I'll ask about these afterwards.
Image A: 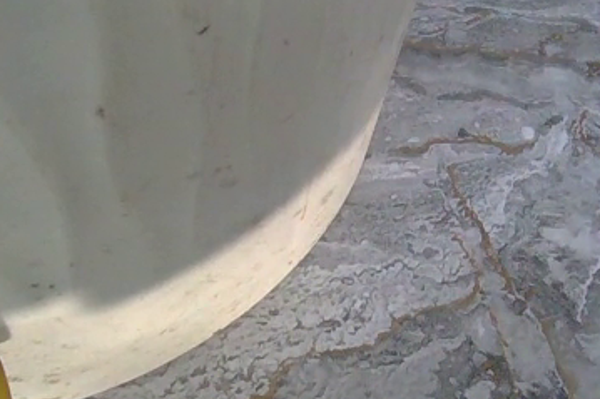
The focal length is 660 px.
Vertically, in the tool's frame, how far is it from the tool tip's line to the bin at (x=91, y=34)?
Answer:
Shift 5.3 cm up to line up.
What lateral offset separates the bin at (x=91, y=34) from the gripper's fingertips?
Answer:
Roughly 2.4 cm left.
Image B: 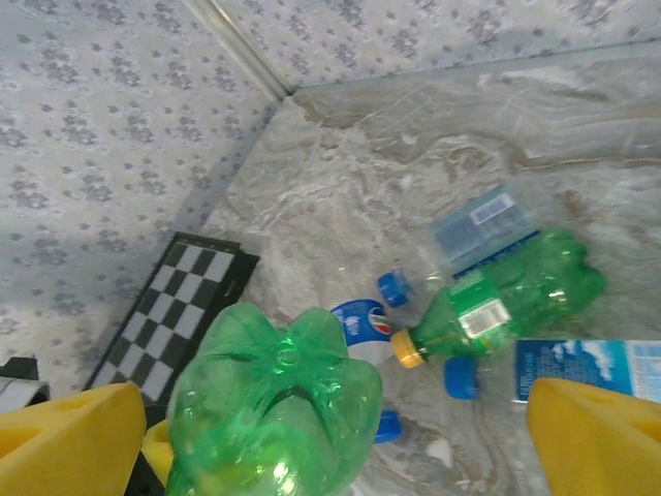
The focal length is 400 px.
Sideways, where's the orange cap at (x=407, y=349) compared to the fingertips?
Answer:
It's 6.0 cm right.
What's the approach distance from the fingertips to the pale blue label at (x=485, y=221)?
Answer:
23.2 cm along the approach axis.
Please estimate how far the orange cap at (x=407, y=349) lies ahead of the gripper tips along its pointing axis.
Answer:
About 18.7 cm, forward only.
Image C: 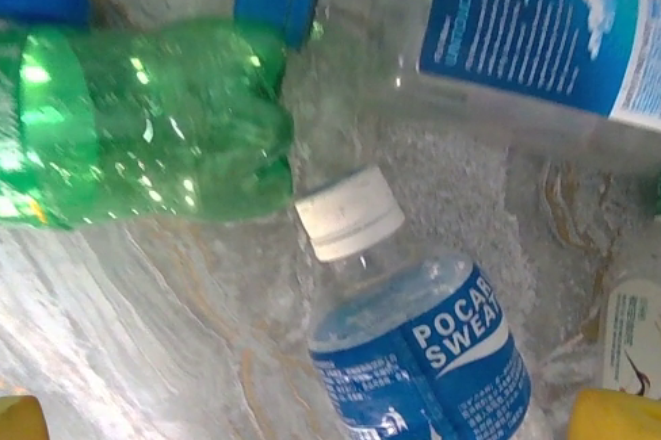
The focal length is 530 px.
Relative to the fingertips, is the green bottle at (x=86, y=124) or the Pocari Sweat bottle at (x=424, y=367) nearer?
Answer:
Closest is the Pocari Sweat bottle.
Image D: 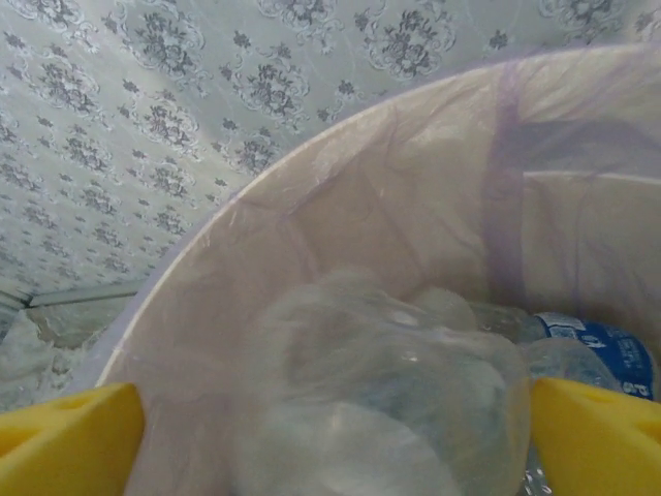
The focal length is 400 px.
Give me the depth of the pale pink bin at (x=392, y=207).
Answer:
Roughly 19.0 cm from the viewpoint.
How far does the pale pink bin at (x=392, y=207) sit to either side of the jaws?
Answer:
Approximately 2.8 cm right.
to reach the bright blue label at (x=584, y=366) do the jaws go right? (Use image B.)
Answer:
Yes.
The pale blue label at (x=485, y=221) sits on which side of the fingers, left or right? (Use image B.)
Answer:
I'm going with right.
